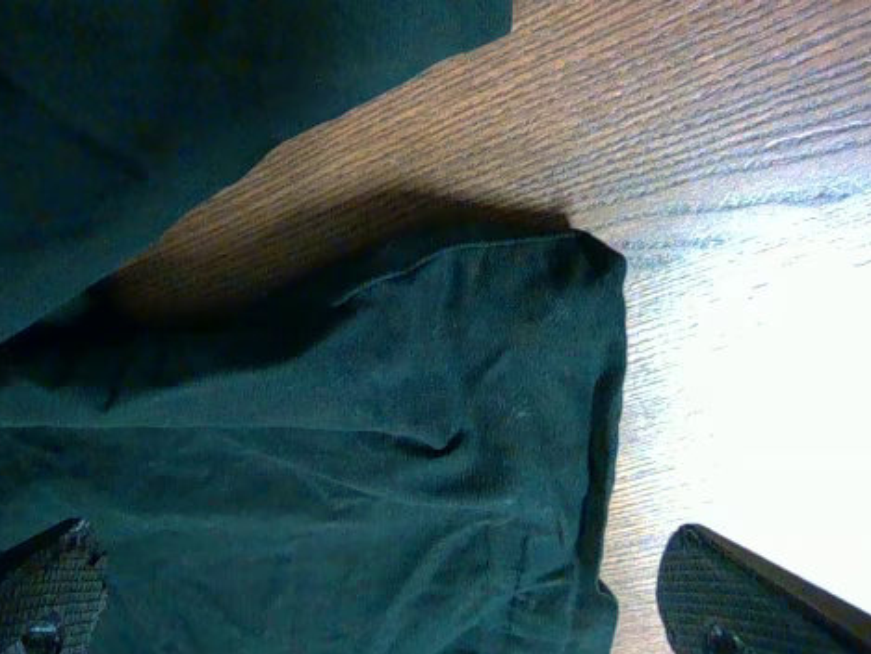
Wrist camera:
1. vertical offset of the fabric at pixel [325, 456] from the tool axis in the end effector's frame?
down: 59 millimeters
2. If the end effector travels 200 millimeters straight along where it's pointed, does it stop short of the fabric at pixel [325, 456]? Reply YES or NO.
NO
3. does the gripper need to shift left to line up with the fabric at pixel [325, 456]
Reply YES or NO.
YES
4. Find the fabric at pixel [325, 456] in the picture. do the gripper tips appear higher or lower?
lower
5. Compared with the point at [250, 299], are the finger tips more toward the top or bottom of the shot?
bottom
